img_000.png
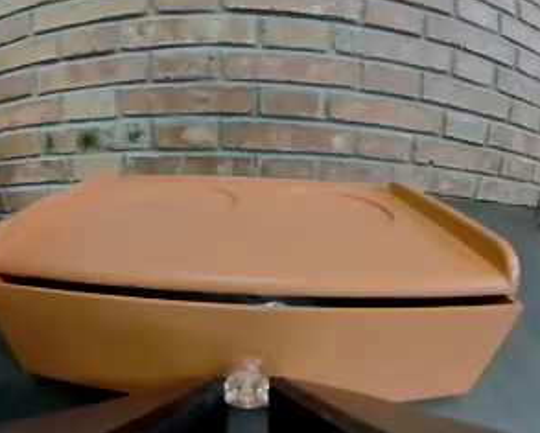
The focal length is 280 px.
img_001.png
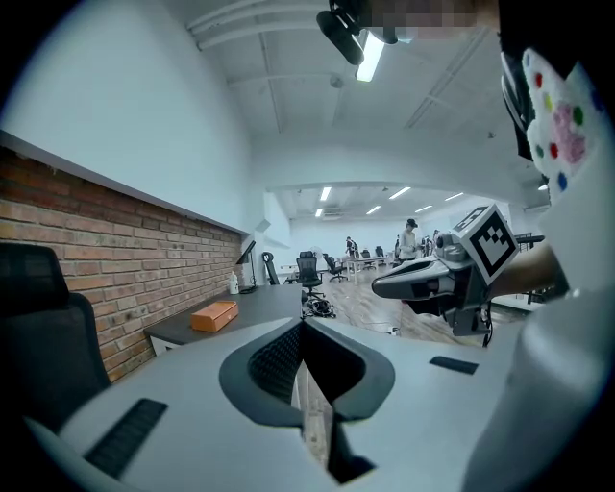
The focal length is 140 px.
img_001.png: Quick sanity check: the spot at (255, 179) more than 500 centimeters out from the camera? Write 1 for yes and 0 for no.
0
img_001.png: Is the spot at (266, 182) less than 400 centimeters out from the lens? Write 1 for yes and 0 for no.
1
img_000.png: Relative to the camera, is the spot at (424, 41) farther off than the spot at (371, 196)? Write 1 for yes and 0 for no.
1
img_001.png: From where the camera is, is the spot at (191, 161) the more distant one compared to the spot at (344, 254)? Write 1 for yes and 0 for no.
0
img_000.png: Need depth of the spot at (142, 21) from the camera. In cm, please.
The depth is 41.2 centimeters.
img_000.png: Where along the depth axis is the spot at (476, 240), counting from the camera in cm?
Looks like 13.3 centimeters.
